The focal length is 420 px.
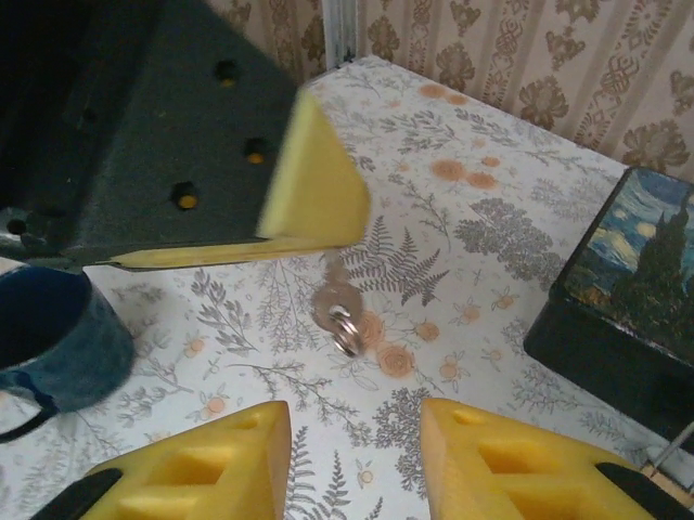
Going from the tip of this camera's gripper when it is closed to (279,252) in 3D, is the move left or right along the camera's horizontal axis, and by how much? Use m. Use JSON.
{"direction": "left", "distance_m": 0.020}

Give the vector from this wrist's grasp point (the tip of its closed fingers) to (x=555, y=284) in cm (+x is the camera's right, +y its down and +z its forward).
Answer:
(14.1, -1.9, 19.8)

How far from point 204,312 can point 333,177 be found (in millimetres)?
315

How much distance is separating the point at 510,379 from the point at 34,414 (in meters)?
0.373

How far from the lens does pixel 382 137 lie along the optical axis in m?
0.548

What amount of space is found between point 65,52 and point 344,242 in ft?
0.232

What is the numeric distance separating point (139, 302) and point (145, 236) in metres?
0.348

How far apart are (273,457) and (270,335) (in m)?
0.292

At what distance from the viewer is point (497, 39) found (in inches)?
21.55

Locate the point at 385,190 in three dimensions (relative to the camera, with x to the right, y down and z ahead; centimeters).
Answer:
(4.0, -7.9, 48.0)

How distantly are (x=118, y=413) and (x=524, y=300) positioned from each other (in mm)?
350

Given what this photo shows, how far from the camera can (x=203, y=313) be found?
14.97 inches

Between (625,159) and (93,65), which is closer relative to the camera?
(93,65)

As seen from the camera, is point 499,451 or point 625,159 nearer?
point 499,451

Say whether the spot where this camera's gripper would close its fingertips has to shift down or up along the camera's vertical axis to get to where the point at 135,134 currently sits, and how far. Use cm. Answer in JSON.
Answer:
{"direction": "up", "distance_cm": 6.0}

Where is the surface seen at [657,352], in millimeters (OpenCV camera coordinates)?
(189, 57, 257)

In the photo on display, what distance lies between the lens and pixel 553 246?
16.56 inches

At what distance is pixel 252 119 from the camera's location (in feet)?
0.290

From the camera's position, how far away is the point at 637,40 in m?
0.439

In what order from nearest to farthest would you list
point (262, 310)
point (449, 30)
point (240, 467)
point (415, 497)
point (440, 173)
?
point (240, 467)
point (415, 497)
point (262, 310)
point (440, 173)
point (449, 30)

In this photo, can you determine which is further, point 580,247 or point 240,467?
point 580,247

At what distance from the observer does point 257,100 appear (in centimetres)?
8.9

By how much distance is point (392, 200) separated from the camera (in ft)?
1.539

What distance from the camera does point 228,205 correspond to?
0.086 meters

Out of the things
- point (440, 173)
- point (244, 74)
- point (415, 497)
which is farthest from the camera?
point (440, 173)

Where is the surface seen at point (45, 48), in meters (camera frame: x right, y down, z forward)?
(-0.058, -0.040, 0.080)

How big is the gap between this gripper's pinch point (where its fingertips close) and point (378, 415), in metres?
0.240
